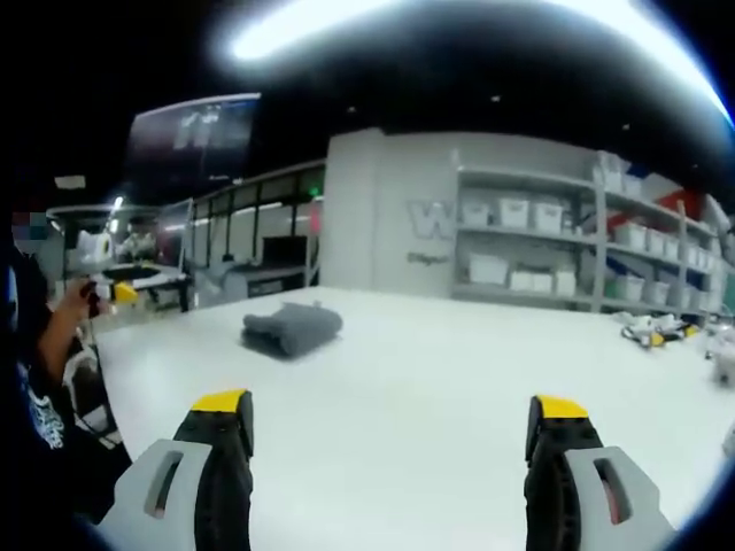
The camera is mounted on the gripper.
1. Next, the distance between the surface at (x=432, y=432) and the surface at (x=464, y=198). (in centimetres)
280.8
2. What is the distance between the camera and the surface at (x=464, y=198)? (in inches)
102.8
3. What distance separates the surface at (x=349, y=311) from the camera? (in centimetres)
83.6
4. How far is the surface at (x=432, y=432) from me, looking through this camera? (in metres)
0.253
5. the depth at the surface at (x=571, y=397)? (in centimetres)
28.0
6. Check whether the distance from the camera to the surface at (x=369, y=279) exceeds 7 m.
Nope.
